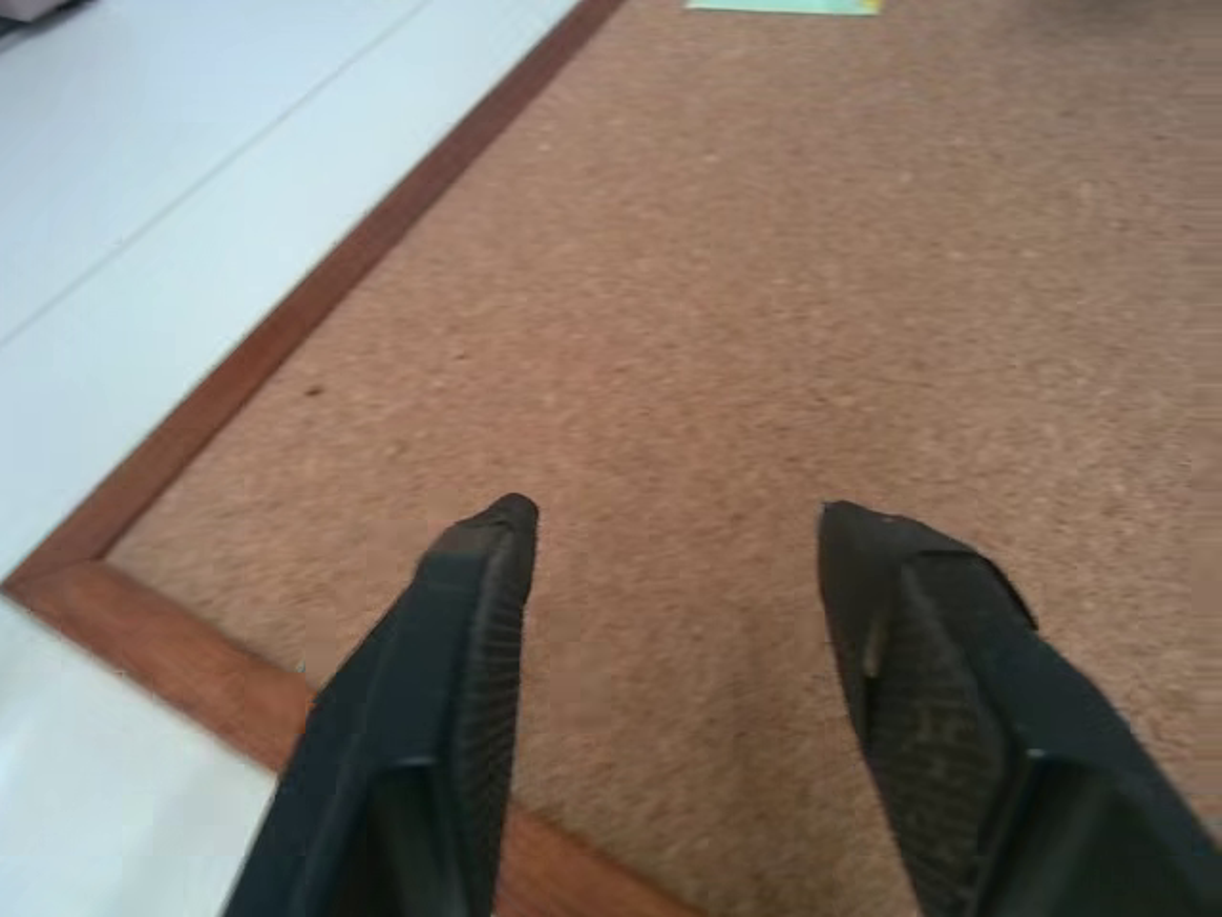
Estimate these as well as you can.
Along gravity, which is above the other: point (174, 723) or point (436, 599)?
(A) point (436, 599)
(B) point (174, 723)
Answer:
(A) point (436, 599)
